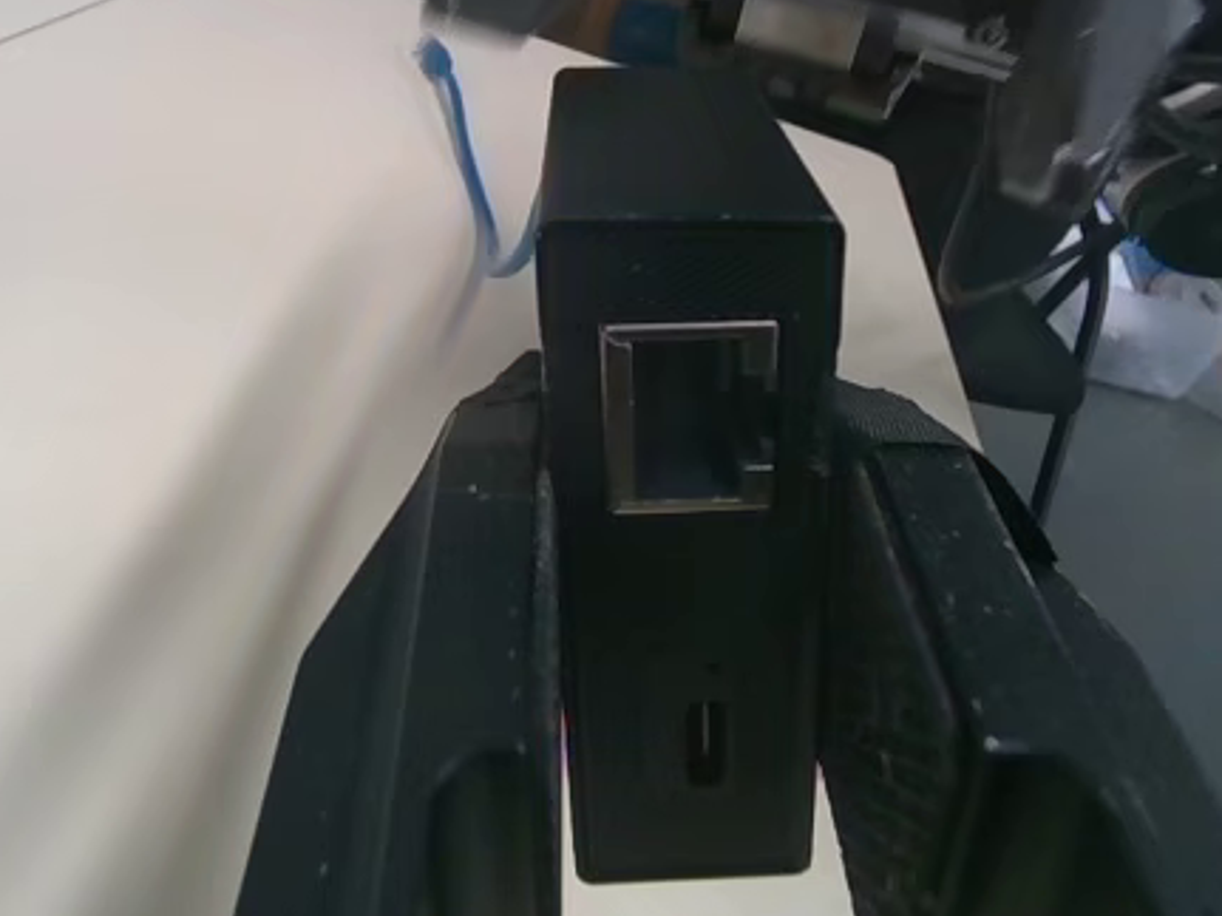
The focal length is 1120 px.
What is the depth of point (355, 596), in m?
0.071
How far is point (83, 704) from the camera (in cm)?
20.2
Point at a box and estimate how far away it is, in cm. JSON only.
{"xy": [690, 333], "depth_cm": 7.4}
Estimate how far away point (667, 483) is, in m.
0.077
